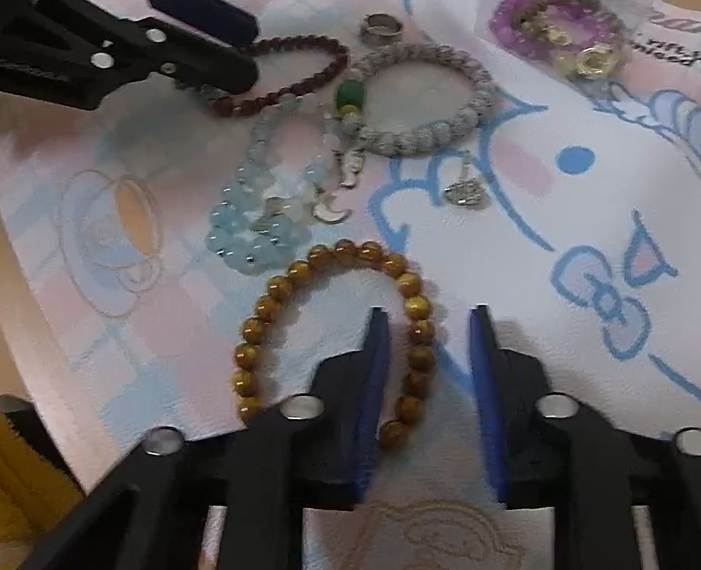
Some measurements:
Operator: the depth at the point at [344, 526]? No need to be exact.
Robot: Around 11 cm.
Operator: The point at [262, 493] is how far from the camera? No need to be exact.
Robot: About 6 cm from the camera.
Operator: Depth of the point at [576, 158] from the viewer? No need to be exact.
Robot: Its depth is about 16 cm.
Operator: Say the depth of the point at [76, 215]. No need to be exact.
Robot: It's about 15 cm away.
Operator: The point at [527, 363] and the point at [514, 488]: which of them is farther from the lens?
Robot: The point at [527, 363] sits farther back.
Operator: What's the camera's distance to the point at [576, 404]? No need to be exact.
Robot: The depth is 8 cm.
